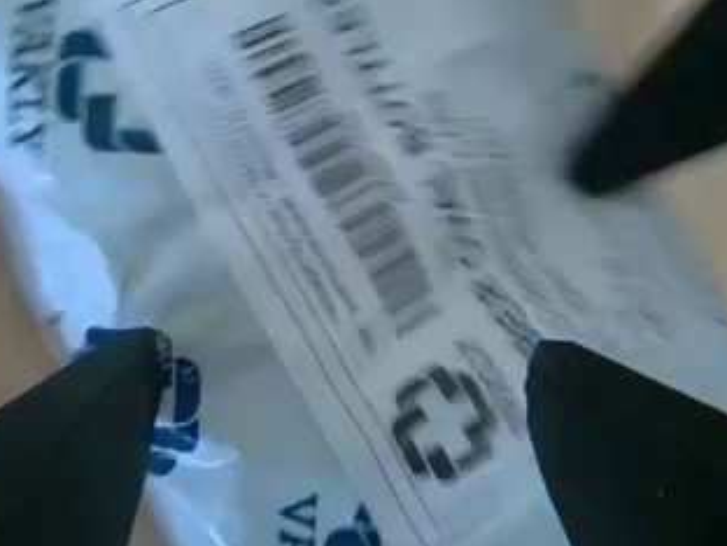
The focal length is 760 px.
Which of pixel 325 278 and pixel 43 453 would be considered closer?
pixel 43 453

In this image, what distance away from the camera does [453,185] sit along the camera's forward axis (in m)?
0.137

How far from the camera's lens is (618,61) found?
0.241 meters

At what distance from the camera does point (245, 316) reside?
120 mm

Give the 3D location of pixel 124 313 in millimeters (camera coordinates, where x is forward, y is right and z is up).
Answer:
(115, -37, -6)

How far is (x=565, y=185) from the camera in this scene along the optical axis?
5.82 inches

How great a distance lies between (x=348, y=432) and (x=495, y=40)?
0.259ft

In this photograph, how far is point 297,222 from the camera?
0.410ft

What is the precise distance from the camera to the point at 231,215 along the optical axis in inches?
4.77

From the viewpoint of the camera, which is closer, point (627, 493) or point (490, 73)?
point (627, 493)

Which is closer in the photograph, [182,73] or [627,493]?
[627,493]

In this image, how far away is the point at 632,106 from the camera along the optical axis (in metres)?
0.139

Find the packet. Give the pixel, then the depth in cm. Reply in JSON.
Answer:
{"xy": [334, 206], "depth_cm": 12.8}

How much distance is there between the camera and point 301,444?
12.0cm

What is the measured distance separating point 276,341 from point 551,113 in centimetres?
7.1

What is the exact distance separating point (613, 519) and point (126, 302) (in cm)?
7.3

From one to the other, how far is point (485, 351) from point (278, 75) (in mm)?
59

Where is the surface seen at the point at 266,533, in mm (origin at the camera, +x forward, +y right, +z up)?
(118, -15, -40)
